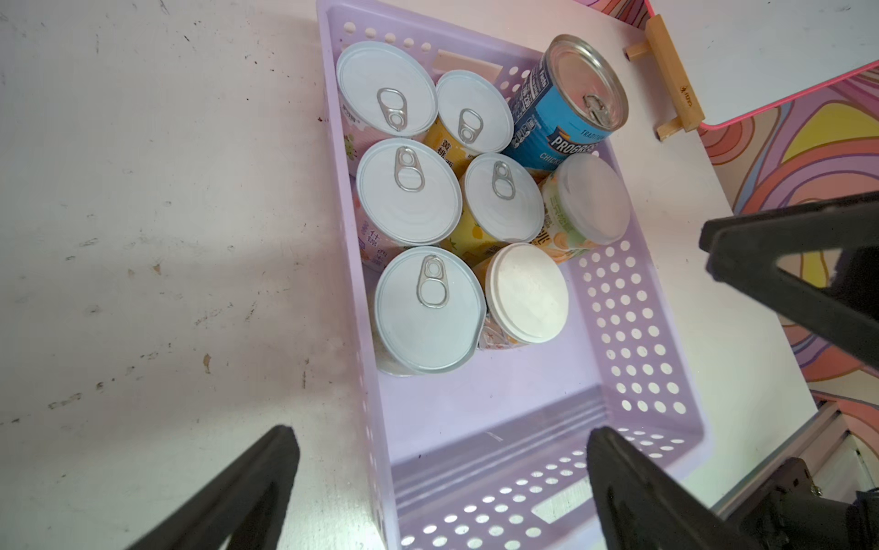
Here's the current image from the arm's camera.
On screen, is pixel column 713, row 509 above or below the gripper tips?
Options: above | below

below

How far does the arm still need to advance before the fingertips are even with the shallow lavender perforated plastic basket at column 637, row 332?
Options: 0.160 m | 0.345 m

0.160 m

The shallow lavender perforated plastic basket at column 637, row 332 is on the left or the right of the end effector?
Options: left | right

right

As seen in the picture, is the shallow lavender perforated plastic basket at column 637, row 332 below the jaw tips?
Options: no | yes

no

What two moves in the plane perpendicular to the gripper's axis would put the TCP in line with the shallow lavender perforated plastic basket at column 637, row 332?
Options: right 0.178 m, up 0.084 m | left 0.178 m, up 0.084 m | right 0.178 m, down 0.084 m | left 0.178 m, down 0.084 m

right 0.178 m, down 0.084 m

